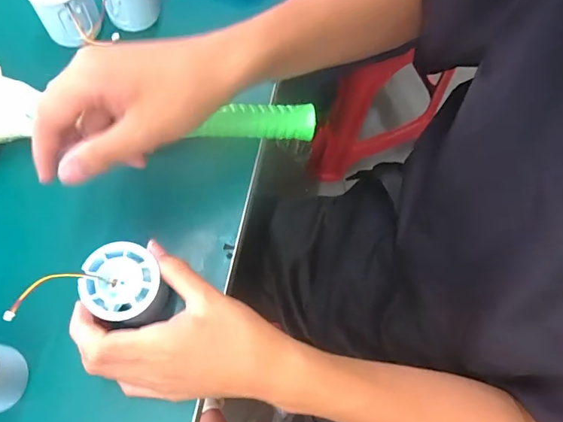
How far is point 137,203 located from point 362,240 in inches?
9.67

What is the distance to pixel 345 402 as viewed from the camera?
29.6 centimetres

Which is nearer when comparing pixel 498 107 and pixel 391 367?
pixel 498 107

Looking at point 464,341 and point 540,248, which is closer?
point 540,248

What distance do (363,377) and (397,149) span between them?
0.93 m

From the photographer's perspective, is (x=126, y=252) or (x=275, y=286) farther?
(x=275, y=286)

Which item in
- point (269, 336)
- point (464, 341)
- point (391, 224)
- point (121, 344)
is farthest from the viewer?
point (391, 224)

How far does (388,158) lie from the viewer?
1179 millimetres

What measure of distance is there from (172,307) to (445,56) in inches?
11.35

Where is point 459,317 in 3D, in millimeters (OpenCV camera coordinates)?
(147, 91, 359)

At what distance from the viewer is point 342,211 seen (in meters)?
0.53

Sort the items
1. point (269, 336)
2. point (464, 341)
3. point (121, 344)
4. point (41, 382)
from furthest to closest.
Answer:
1. point (464, 341)
2. point (41, 382)
3. point (269, 336)
4. point (121, 344)

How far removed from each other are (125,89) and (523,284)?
0.920 ft

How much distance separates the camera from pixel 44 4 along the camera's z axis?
0.39m

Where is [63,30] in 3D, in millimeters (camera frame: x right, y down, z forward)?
(-197, -159, 408)

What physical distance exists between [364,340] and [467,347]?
0.11 meters

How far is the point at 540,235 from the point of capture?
0.885 ft

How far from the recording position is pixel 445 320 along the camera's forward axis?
1.275ft

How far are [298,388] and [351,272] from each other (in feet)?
0.69

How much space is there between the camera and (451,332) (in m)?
0.38

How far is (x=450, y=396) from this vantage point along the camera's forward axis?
12.58 inches

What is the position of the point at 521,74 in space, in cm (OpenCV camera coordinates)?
(13.4, -7.4, 26.7)

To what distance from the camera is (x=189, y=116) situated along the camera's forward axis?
292 millimetres
